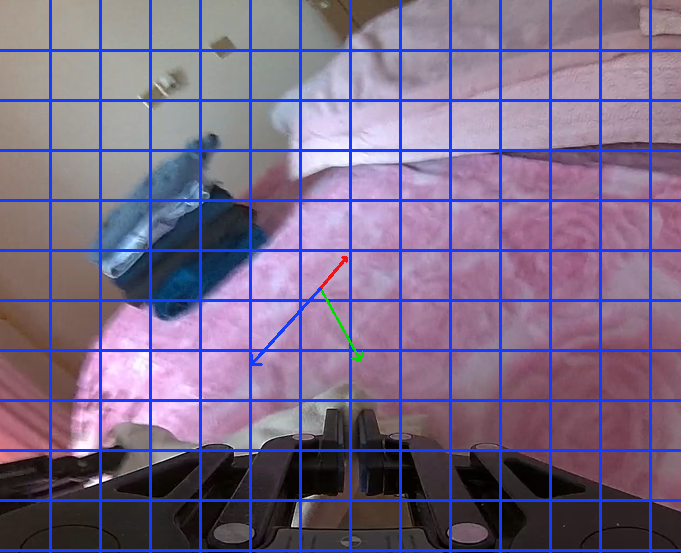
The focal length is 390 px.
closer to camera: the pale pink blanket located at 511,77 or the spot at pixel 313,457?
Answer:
spot at pixel 313,457
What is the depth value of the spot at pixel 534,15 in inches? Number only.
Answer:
11.9
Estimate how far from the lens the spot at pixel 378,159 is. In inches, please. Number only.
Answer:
22.3
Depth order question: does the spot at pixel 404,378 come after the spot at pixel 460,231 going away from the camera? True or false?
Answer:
false
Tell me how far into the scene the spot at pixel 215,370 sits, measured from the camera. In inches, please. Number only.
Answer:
16.8
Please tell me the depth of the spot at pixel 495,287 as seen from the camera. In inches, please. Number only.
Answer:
10.9
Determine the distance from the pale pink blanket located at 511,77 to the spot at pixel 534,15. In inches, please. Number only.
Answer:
3.2
